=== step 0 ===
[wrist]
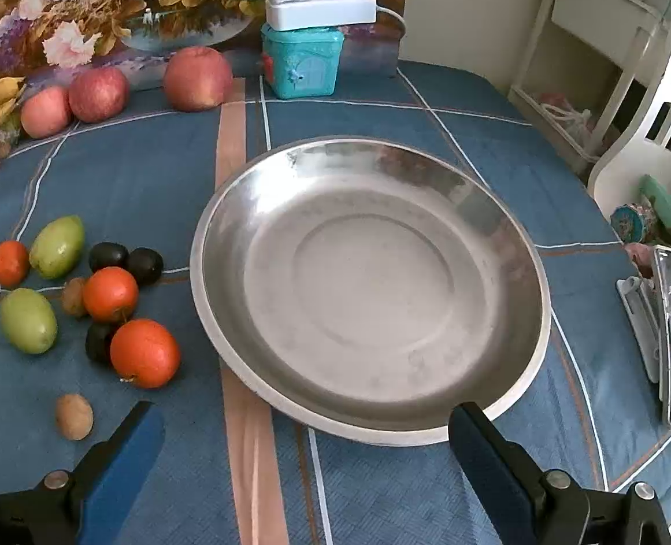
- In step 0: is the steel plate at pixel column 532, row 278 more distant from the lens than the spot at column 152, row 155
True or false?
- False.
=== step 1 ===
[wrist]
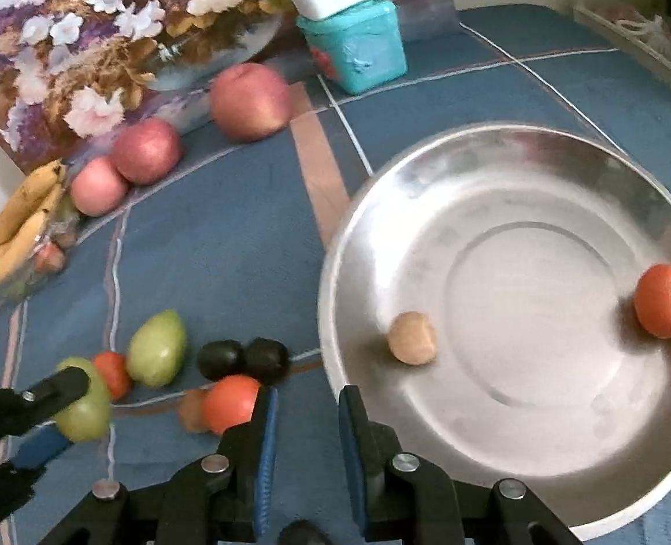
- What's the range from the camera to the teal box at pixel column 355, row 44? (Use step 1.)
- 27.1 centimeters.
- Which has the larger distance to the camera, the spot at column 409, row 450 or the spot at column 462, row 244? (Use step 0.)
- The spot at column 462, row 244.
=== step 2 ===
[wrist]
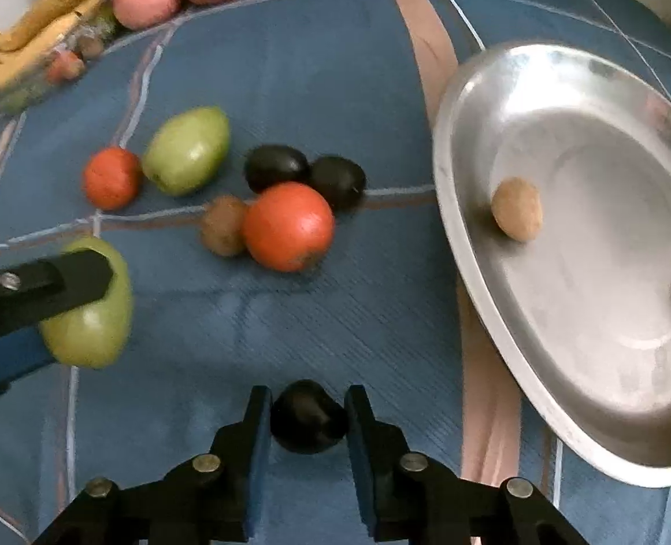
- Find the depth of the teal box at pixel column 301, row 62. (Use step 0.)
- 33.7 centimeters.
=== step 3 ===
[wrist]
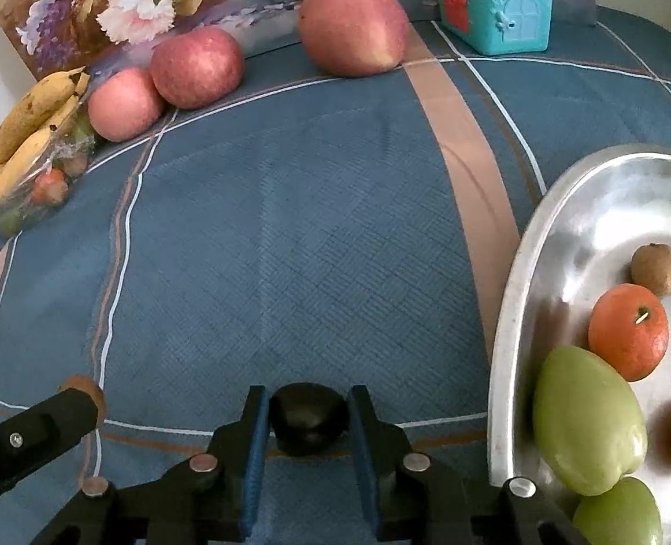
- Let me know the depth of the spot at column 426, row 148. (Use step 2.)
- 16.7 centimeters.
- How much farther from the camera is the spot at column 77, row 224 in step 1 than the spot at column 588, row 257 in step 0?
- 5.7 centimeters.
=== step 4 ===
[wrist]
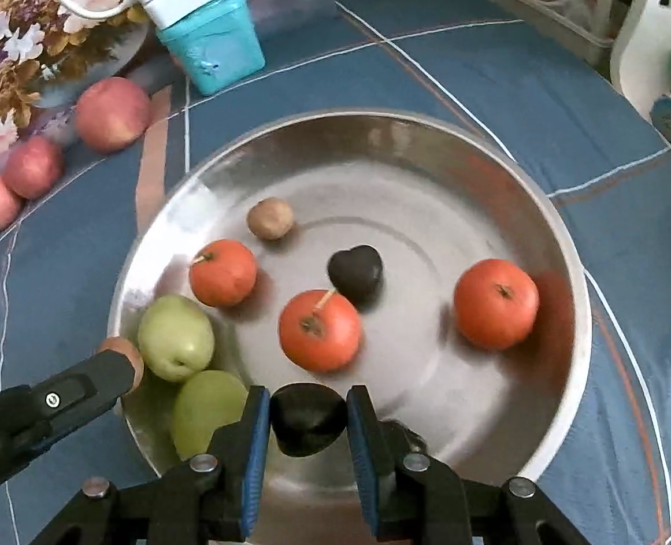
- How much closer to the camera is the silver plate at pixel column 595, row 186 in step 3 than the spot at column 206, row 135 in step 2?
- 3.8 centimeters.
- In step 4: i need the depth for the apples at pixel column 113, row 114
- 25.2 centimeters.
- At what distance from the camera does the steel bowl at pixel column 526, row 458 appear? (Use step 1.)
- 13.6 centimeters.
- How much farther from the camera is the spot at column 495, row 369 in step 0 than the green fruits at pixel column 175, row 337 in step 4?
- 5.1 centimeters.
